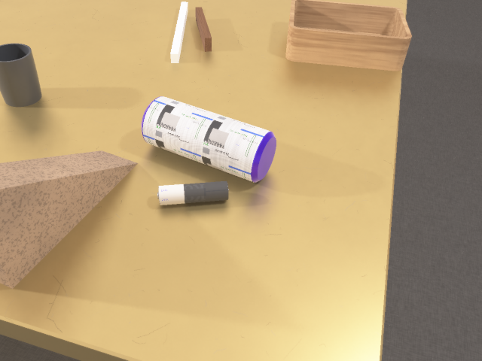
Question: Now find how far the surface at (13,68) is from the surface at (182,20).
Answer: 29.0 cm

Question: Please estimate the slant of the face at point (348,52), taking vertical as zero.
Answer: 0 deg

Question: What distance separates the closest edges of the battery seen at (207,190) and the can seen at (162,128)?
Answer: 1.3 cm

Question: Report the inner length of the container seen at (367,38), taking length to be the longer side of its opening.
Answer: 15.7 cm

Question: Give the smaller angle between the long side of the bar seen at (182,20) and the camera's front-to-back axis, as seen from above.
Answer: 3 deg

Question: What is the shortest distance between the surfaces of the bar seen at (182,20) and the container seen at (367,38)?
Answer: 15.3 cm

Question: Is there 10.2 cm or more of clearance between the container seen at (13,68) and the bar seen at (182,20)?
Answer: yes

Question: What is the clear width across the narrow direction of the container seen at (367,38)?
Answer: 10.4 cm

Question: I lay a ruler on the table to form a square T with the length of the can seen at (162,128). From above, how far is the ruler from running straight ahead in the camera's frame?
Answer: 27 deg

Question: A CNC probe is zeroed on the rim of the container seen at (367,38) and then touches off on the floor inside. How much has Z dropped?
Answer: 4.3 cm

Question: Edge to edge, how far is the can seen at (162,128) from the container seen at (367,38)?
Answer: 22.7 cm

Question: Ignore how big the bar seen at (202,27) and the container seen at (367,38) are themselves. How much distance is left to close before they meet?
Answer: 10.9 cm

